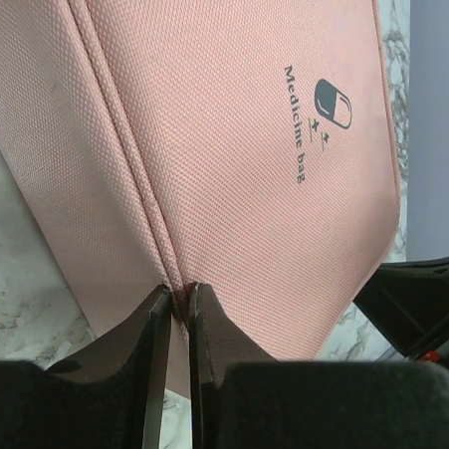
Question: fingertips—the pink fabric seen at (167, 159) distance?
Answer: 5.1 cm

